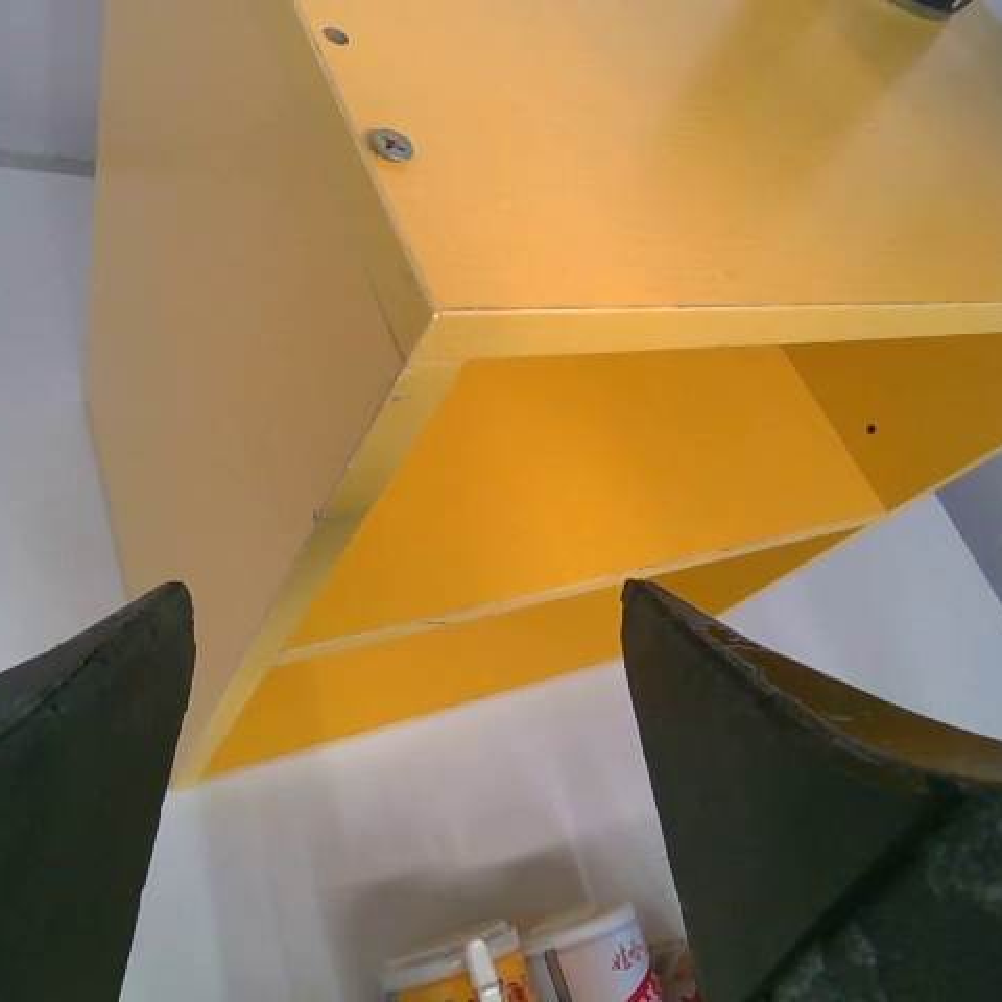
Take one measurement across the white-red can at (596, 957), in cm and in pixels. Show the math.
True size ≈ 5.8 cm
Opposite edges: (528, 965), (648, 952)
Apparent size = √((648 − 528)² + (965 − 952)²) = 121 px
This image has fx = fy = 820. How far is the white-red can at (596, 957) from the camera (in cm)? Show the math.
Distance from the camera = focal length × true size ÷ apparent size = 820 × 5.8 ÷ 121 = 39.3 cm
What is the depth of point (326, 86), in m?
0.15
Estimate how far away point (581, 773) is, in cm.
48.7
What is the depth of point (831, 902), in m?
0.07
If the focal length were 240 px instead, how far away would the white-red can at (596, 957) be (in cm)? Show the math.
Distance from the camera = focal length × true size ÷ apparent size = 240 × 5.8 ÷ 121 = 11.5 cm
